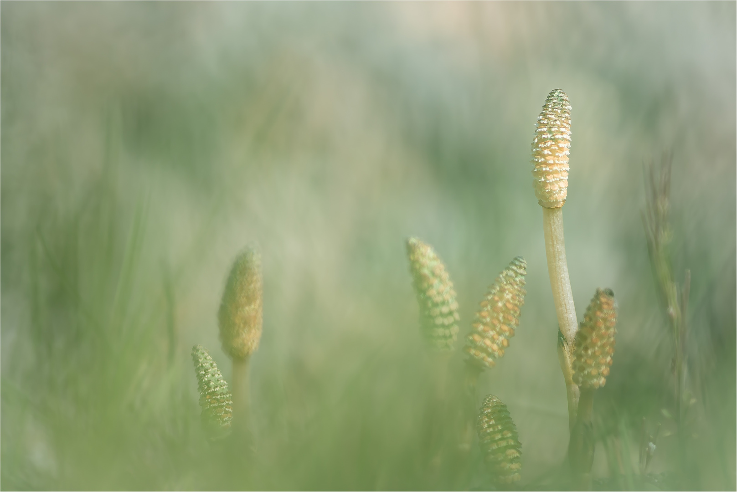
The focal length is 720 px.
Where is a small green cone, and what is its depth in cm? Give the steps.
Pixel: (433, 294)
Opposite edges: (417, 238), (448, 349)
Apparent size = √((448 − 417)² + (349 − 238)²) = 115 px
Actual size ≈ 2.8 cm
Distance from the camera = focal length × actual size / apparent size = 720 × 2.8 / 115 = 17.5 cm
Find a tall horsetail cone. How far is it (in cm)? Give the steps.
Pixel: (551, 151)
Opposite edges: (548, 207), (556, 89)
Apparent size = √((556 − 548)² + (207 − 89)²) = 118 px
Actual size ≈ 3.1 cm
Distance from the camera = focal length × actual size / apparent size = 720 × 3.1 / 118 = 18.9 cm
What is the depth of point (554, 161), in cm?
19.2
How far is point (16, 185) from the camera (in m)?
0.263
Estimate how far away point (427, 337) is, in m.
0.175
